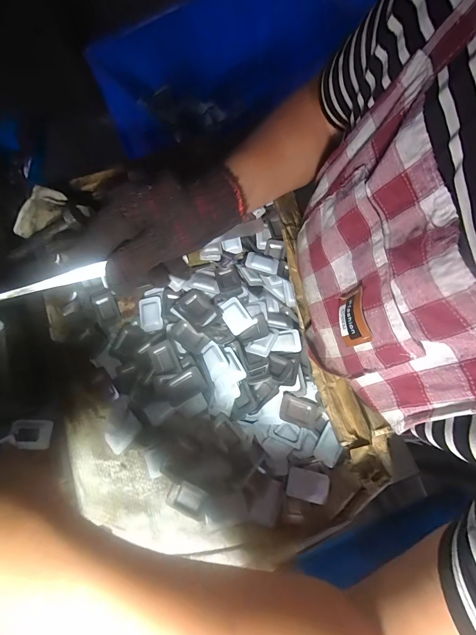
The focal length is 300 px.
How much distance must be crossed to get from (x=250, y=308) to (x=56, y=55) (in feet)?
2.17

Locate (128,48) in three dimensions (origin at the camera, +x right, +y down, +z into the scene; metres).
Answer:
(-0.226, -0.552, 0.613)

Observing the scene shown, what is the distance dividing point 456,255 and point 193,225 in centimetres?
18.9

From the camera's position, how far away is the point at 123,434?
11.73 inches

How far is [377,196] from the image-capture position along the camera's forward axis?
0.726ft

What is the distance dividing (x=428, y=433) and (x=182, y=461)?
0.681 feet

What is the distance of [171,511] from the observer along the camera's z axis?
0.28m

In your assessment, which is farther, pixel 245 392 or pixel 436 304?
pixel 245 392

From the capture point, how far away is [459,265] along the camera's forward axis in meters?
0.17

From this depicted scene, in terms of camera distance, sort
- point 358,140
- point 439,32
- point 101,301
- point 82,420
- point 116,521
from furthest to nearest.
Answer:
point 101,301 > point 82,420 > point 116,521 > point 358,140 > point 439,32

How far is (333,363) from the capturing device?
284mm

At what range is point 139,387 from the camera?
1.021ft

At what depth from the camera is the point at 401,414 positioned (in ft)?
0.75

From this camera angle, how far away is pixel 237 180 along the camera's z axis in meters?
0.28

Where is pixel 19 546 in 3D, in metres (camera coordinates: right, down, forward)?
(-0.098, 0.103, 0.134)

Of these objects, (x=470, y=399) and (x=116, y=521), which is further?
(x=116, y=521)

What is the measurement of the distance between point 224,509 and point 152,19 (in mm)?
866

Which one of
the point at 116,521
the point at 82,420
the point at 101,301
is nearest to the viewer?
the point at 116,521

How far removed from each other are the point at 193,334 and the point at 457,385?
23.7 centimetres

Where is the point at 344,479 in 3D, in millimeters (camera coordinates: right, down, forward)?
(103, 157, 288)

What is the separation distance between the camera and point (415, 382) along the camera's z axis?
8.45 inches

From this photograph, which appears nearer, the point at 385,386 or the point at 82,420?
the point at 385,386

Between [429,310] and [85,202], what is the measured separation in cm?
39.3
